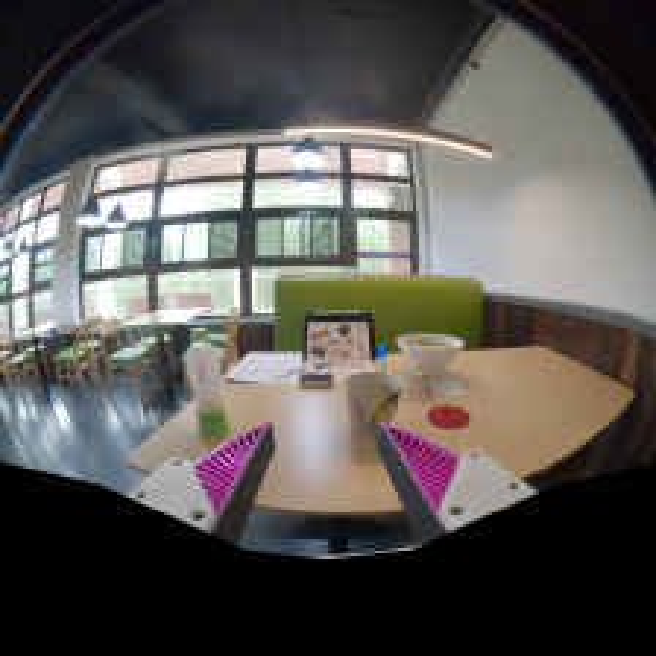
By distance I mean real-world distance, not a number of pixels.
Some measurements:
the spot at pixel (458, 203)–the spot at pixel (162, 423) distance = 358 cm
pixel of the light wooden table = (323, 446)
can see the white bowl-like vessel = yes
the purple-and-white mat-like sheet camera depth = not found
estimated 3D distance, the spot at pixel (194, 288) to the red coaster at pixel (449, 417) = 349 cm
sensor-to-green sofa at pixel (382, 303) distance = 141 cm
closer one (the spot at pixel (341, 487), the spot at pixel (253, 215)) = the spot at pixel (341, 487)
